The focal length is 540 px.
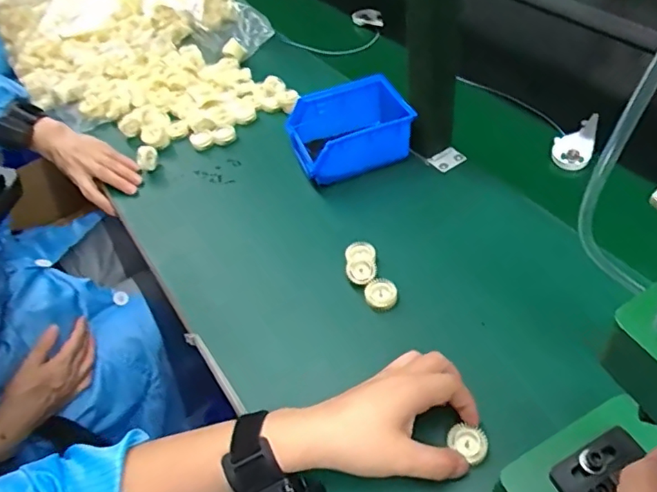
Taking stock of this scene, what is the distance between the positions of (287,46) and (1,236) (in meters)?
0.510

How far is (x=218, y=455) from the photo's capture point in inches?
15.62

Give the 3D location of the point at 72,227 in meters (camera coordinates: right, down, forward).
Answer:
(-0.405, -0.031, 0.872)

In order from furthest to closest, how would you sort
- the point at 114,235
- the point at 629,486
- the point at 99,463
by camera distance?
1. the point at 114,235
2. the point at 99,463
3. the point at 629,486

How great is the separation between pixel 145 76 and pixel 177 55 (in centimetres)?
6.8

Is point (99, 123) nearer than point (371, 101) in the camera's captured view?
No

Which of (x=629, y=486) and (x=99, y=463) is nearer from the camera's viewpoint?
(x=629, y=486)

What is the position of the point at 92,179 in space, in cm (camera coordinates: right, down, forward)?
(-30.1, -8.6, 69.9)

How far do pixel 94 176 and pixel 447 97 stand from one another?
45.7 centimetres

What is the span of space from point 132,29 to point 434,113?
53.6 cm

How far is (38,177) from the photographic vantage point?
3.101 feet

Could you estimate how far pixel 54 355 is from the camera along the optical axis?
26.37 inches

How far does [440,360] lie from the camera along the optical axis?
1.474 feet

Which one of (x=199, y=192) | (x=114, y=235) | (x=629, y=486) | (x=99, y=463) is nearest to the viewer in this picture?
(x=629, y=486)

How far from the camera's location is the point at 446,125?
65.3 centimetres

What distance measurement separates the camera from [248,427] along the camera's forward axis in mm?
414

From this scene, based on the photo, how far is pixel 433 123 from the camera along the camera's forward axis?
64.5 cm

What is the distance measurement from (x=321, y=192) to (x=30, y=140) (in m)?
0.385

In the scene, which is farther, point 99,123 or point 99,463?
point 99,123

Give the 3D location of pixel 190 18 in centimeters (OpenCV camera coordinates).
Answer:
(-23.6, -39.0, 90.8)

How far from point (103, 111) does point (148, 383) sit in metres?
0.400

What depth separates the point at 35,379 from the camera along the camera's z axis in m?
0.641

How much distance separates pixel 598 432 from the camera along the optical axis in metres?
0.396
